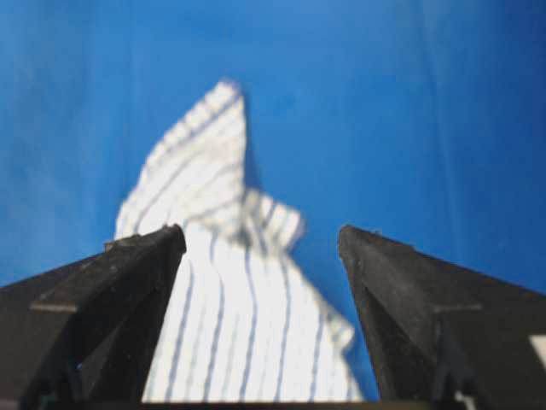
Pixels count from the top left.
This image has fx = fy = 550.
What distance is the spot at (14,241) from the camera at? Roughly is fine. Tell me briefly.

Estimated at 44 cm.

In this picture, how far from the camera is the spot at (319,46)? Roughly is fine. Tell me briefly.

53 cm, roughly.

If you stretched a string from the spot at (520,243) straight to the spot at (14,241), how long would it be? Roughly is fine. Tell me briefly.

My estimate is 42 cm.

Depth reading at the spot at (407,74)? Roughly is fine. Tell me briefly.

Its depth is about 53 cm.

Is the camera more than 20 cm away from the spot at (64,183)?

Yes

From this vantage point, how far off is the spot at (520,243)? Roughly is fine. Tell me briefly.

Its depth is about 47 cm.

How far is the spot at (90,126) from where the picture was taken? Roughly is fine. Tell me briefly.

Estimated at 48 cm.

